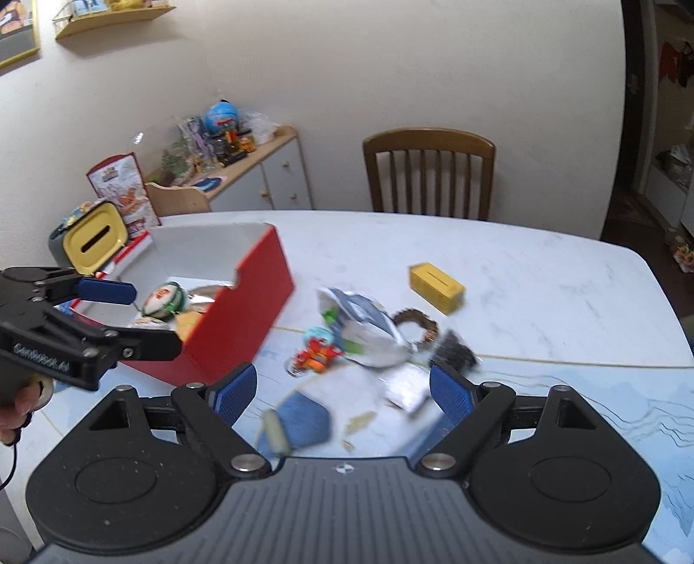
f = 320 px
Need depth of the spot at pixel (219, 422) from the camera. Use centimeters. 7.0 centimeters
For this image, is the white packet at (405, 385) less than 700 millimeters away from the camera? yes
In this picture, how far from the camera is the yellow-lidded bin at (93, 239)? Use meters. 0.592 meters
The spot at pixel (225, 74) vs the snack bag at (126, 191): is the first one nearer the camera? no
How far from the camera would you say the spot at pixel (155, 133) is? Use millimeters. 813 millimeters
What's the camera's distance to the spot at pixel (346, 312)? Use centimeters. 34.4 centimeters
